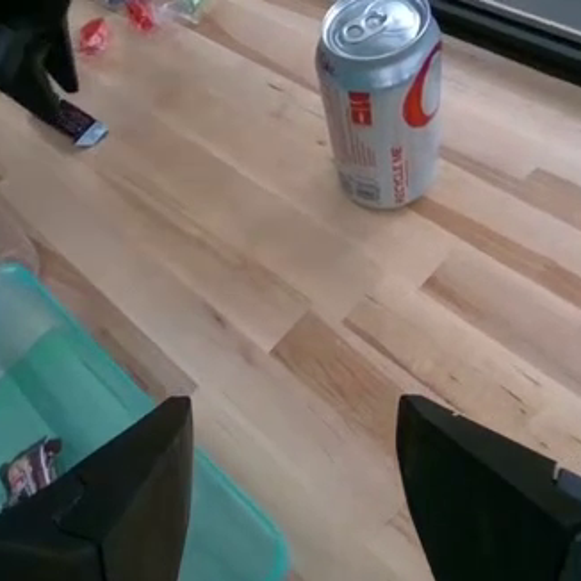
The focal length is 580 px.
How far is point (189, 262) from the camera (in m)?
0.411
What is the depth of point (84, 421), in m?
0.378
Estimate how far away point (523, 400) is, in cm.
31.5
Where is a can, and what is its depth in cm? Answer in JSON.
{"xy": [382, 43], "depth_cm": 28.3}
